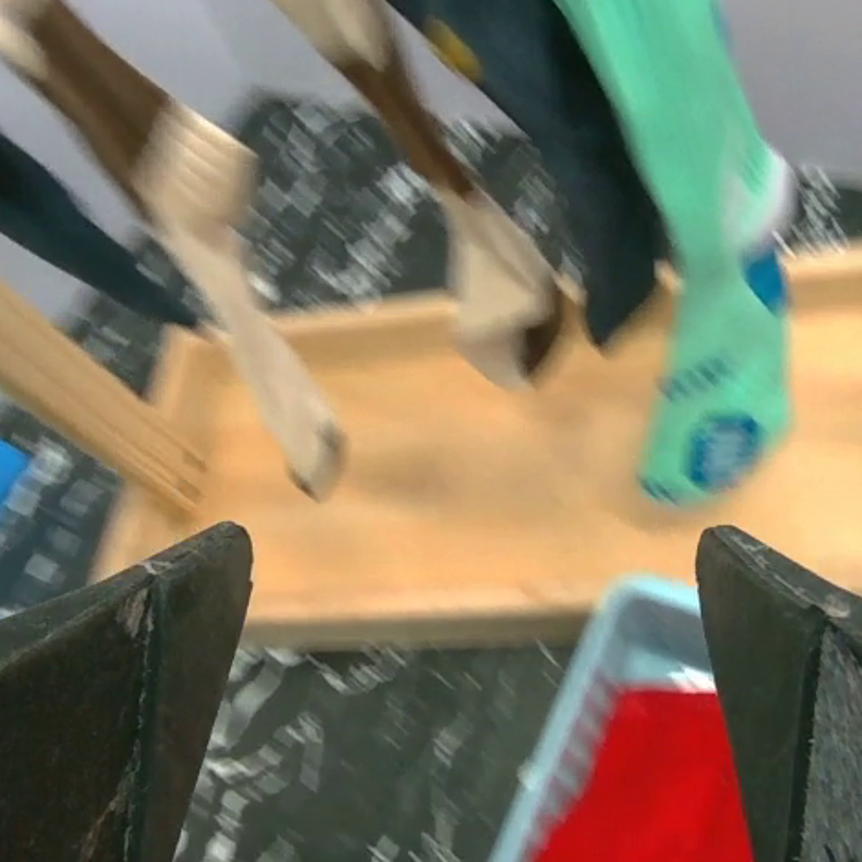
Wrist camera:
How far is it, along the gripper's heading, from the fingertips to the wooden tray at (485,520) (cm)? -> 21.9 cm
